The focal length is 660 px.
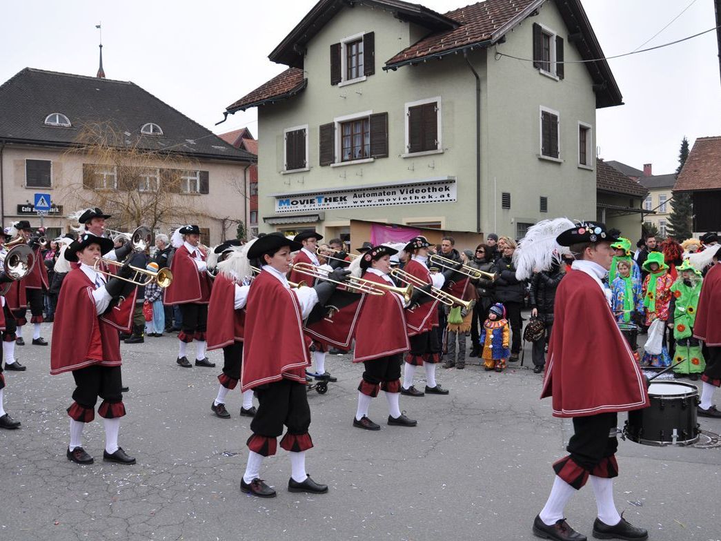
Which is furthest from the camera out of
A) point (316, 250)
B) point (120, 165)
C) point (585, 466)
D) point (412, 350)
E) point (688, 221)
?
point (688, 221)

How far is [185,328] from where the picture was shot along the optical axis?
10.4 metres

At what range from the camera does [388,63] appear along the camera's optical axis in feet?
62.2

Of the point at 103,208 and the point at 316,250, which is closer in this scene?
the point at 316,250

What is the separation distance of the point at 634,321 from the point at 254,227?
37932mm

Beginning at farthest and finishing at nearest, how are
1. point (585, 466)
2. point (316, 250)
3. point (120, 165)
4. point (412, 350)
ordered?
point (120, 165) > point (316, 250) > point (412, 350) > point (585, 466)

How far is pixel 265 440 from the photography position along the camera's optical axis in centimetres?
490

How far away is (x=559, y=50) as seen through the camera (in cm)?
2089

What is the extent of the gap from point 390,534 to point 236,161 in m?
35.4

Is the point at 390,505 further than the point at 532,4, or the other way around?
the point at 532,4

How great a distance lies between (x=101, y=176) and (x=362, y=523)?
26.2 metres

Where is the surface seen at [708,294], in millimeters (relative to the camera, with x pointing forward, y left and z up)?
(7273, -3832, -269)

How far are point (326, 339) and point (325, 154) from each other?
51.5ft

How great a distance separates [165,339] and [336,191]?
9.67m

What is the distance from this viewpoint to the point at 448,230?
16953 millimetres

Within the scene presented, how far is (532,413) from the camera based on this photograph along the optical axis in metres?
7.39

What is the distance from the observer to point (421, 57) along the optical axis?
59.9 ft

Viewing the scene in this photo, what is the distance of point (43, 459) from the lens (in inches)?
230

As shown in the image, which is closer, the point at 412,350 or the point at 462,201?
the point at 412,350

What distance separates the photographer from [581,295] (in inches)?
164

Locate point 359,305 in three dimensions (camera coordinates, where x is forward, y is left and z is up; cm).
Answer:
(696, 1, -37)

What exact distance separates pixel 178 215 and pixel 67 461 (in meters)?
23.8

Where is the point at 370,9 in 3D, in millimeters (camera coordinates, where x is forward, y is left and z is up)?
(20531, -321, 8108)
